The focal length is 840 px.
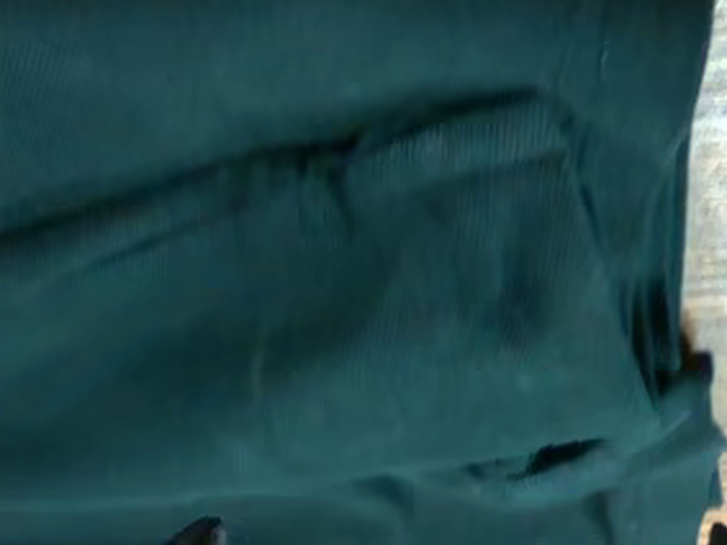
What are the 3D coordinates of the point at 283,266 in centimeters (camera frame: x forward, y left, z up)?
(14.5, 1.3, 0.1)

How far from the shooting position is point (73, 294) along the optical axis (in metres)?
0.161

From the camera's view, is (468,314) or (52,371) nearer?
(468,314)

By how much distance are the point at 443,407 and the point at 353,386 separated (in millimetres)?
16

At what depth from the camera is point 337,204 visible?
0.135m

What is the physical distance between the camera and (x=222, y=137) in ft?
0.448

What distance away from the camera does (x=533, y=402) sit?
0.469ft

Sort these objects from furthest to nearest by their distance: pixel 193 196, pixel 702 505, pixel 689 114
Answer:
pixel 702 505 → pixel 193 196 → pixel 689 114

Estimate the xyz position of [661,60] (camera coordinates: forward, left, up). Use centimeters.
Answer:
(11.1, -4.2, 3.0)

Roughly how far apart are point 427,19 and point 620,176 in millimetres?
39

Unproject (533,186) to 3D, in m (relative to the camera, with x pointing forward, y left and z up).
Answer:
(0.121, -0.025, 0.013)

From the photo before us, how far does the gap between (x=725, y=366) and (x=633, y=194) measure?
0.254ft

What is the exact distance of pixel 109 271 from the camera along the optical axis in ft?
0.514

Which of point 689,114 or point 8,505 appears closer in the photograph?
point 689,114

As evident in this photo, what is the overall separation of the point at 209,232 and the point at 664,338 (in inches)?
3.59

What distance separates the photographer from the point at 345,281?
0.139m

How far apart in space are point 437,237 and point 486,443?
4.5cm

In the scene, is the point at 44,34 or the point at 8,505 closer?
the point at 44,34

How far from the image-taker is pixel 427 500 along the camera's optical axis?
214 mm

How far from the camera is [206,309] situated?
157 mm

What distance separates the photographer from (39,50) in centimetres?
13.1

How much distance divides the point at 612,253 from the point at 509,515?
10.6 cm

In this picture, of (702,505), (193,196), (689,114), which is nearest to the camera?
(689,114)
